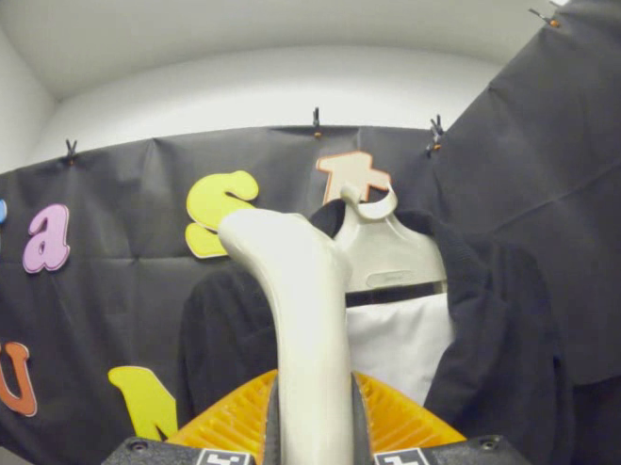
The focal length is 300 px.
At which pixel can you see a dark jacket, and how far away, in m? (510, 350), 0.207 metres
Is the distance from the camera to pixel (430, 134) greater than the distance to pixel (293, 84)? no
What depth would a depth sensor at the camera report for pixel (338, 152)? about 0.797 metres
